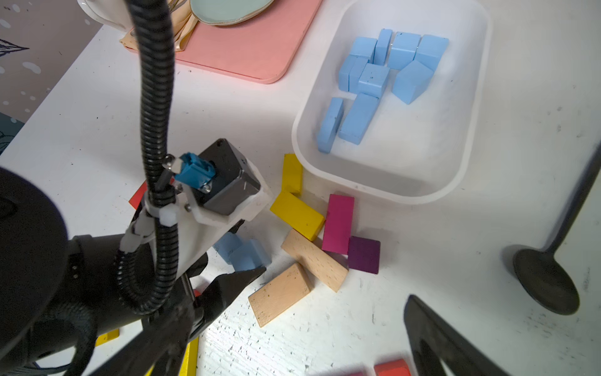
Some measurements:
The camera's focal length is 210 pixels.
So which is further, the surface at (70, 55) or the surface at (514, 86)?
The surface at (70, 55)
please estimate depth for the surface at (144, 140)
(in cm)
8.7 cm
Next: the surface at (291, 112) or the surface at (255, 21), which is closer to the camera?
The surface at (291, 112)
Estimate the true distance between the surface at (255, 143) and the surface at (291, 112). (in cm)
6.8 cm
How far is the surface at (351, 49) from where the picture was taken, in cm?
28.7 cm
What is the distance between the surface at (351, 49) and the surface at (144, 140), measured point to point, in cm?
28.7 cm
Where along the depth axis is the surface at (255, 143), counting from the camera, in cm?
30.9 cm
